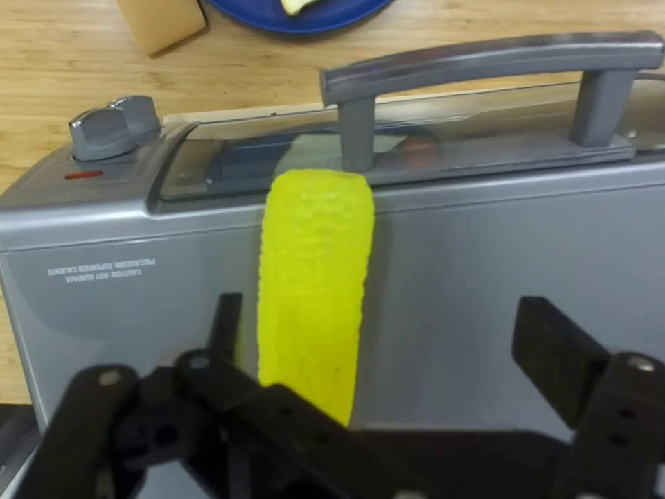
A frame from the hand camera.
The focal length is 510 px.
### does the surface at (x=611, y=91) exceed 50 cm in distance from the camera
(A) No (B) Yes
A

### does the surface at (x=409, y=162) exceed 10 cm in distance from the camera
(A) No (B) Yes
B

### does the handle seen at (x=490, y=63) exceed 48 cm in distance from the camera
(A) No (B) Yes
A

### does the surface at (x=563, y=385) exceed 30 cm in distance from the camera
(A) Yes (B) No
B

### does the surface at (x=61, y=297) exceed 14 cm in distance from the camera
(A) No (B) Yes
B

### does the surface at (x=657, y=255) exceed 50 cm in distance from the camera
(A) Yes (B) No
B

